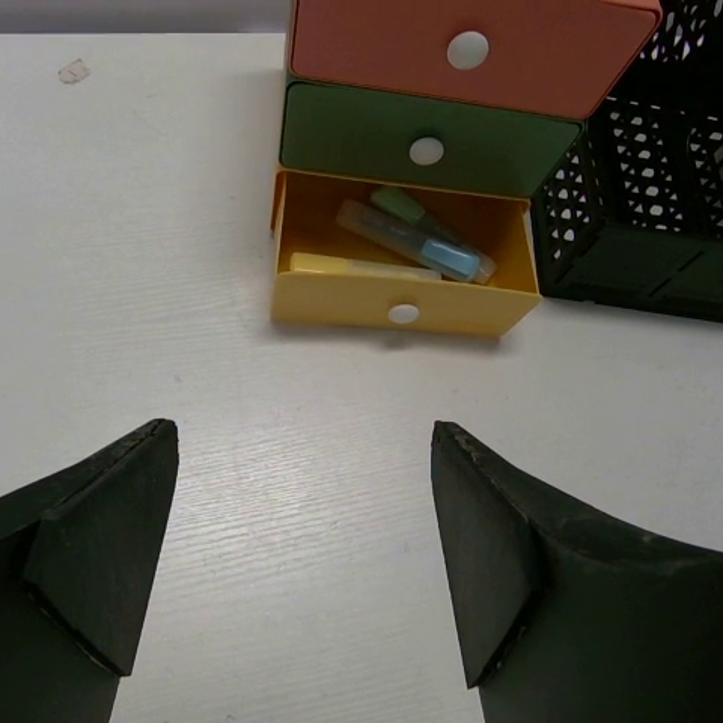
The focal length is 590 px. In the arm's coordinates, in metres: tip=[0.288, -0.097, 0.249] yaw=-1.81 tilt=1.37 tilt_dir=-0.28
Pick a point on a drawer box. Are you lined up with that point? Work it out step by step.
Drawer box: pixel (433, 145)
Where the gripper would land if it went straight down: (244, 573)
Gap right in the image ≈ 0.095 m
Gap up in the image ≈ 0.245 m
Image right, in the arm's axes = (cos(yaw), sin(yaw)) = (cos(-1.81), sin(-1.81)) = (-0.237, -0.972)
Image up, in the arm's axes = (-sin(yaw), cos(yaw)) = (0.972, -0.237)
Move = gap right × image right + gap up × image up = 0.095 × (-0.237, -0.972) + 0.245 × (0.972, -0.237) = (0.216, -0.150) m
Goal = tip + move = (0.288, -0.097) + (0.216, -0.150) = (0.504, -0.247) m
Distance to move = √(0.216² + (-0.150)²) = 0.263 m
Lined up (within 0.02 m)? 0.263 ≥ 0.02, so no
